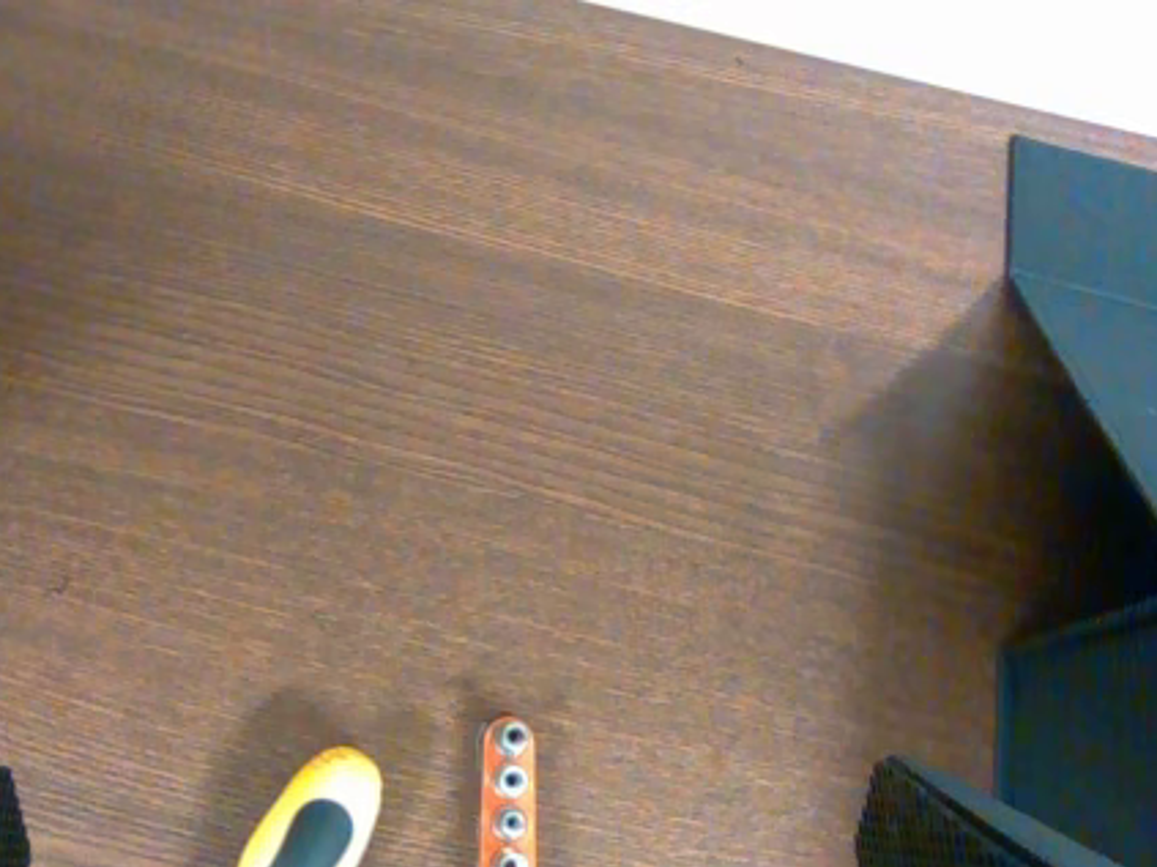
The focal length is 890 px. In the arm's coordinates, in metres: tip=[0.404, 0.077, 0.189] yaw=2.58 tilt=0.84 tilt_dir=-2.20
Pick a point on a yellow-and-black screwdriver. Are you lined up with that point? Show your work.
Yellow-and-black screwdriver: at (302, 851)
Spot straight below the gripper: (400, 833)
Offset right in the image ≈ -0.028 m
Offset up in the image ≈ -0.006 m
Image right, in the arm's axes = (cos(yaw), sin(yaw)) = (cos(2.58), sin(2.58)) = (-0.846, 0.533)
Image up, in the arm's axes = (-sin(yaw), cos(yaw)) = (-0.533, -0.846)
Move = offset right × image right + offset up × image up = -0.028 × (-0.846, 0.533) + (-0.006) × (-0.533, -0.846) = (0.027, -0.010) m
New position = tip + move = (0.404, 0.077) + (0.027, -0.010) = (0.431, 0.067) m
Distance to move = √(0.027² + (-0.010)²) = 0.029 m
Lined up (within 0.02 m)? 0.029 ≥ 0.02, so no
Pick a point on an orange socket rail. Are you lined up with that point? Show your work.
Orange socket rail: at (510, 742)
Spot straight below the gripper: (400, 833)
Offset right in the image ≈ 0.032 m
Offset up in the image ≈ 0.026 m
Image right, in the arm's axes = (cos(yaw), sin(yaw)) = (cos(2.58), sin(2.58)) = (-0.846, 0.533)
Image up, in the arm's axes = (-sin(yaw), cos(yaw)) = (-0.533, -0.846)
Move = offset right × image right + offset up × image up = 0.032 × (-0.846, 0.533) + 0.026 × (-0.533, -0.846) = (-0.041, -0.005) m
New position = tip + move = (0.404, 0.077) + (-0.041, -0.005) = (0.363, 0.072) m
Distance to move = √((-0.041)² + (-0.005)²) = 0.041 m
Lined up (within 0.02 m)? 0.041 ≥ 0.02, so no
